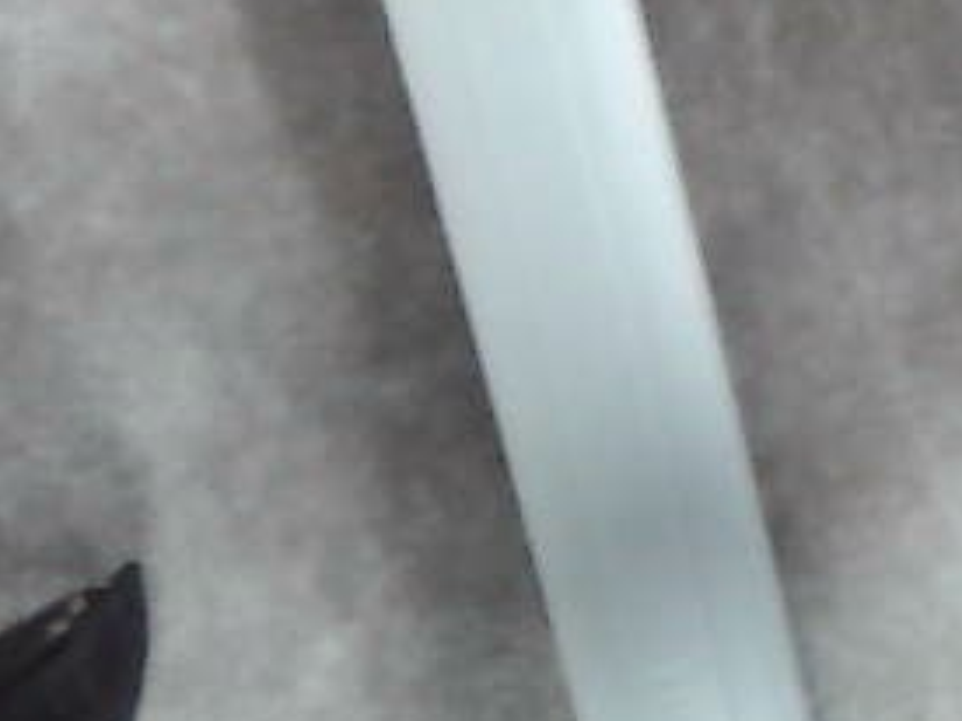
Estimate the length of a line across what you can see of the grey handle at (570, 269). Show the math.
Actual size ≈ 1.9 cm
Edges: (462, 299), (695, 236)
Size in the image = √((695 − 462)² + (299 − 236)²) = 241 px
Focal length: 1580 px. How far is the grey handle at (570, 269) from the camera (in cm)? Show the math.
Depth = focal length × actual size / size in the image = 1580 × 1.9 / 241 = 12.5 cm
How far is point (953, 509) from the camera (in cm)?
13.8
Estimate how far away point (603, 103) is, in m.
0.122
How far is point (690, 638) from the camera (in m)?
0.125
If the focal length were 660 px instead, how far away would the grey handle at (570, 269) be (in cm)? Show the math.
Depth = focal length × actual size / size in the image = 660 × 1.9 / 241 = 5.2 cm
